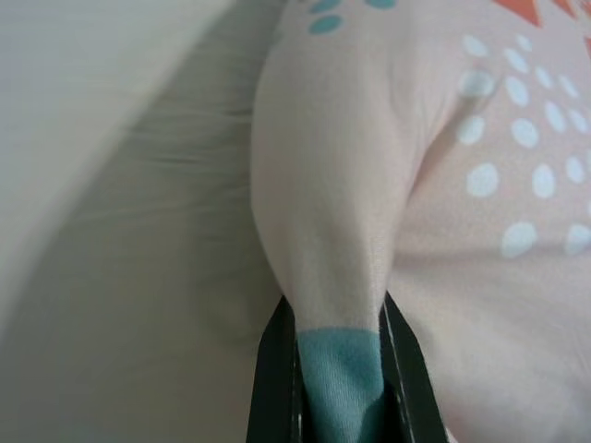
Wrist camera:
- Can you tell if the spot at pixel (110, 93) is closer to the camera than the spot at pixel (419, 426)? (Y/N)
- N
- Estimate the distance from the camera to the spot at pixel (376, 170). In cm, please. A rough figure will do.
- approx. 8 centimetres
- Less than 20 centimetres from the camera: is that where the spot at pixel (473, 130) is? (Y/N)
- Y
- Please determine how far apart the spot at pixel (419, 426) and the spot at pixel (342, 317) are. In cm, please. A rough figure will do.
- approx. 2 centimetres
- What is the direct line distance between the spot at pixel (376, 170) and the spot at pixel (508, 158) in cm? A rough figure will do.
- approx. 6 centimetres
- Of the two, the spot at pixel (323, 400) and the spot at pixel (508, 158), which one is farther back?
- the spot at pixel (508, 158)
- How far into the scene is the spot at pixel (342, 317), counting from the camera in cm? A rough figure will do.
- approx. 7 centimetres
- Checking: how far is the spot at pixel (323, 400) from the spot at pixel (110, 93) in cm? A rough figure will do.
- approx. 19 centimetres
